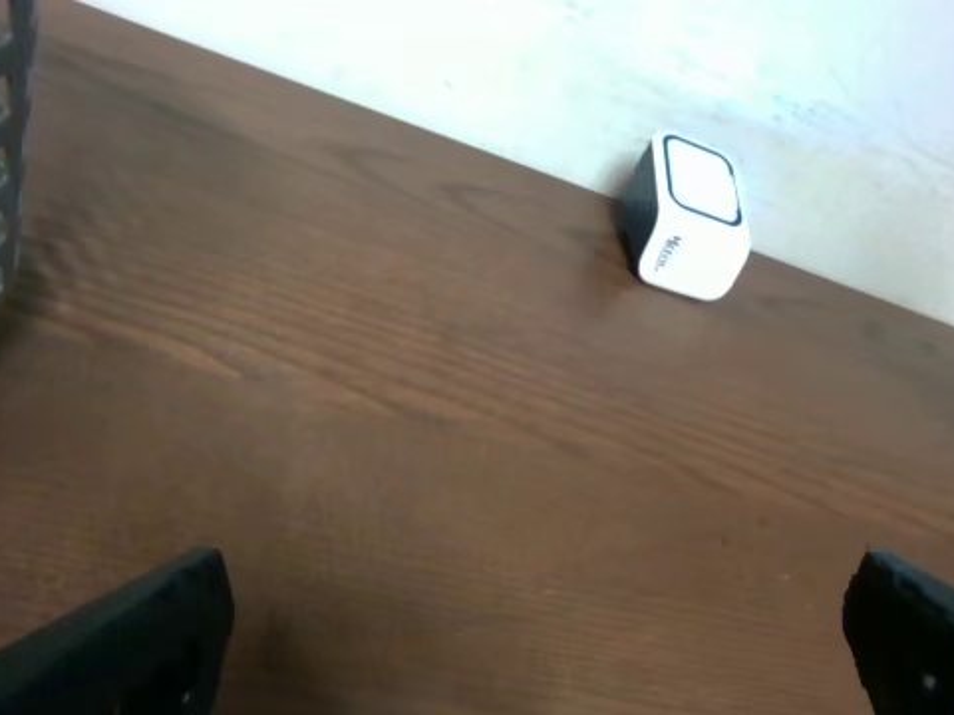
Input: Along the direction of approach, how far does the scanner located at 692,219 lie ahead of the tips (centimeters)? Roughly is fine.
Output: 43 cm
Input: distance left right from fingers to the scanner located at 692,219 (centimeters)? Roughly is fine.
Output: 12 cm right
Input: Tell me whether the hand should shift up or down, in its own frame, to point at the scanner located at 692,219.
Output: down
